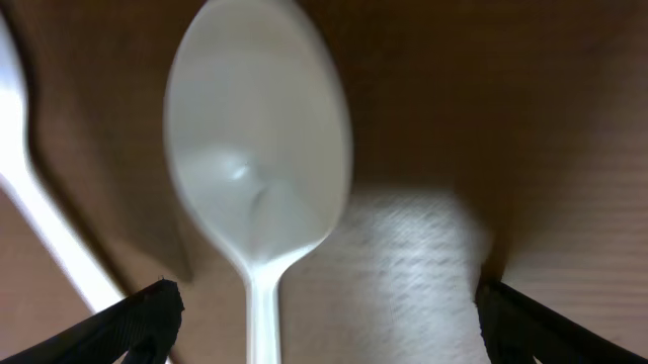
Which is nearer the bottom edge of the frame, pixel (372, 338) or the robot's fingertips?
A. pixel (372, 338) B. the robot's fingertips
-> A
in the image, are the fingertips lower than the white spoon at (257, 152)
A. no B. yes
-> B
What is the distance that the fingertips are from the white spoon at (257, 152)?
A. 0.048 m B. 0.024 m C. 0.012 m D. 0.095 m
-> A
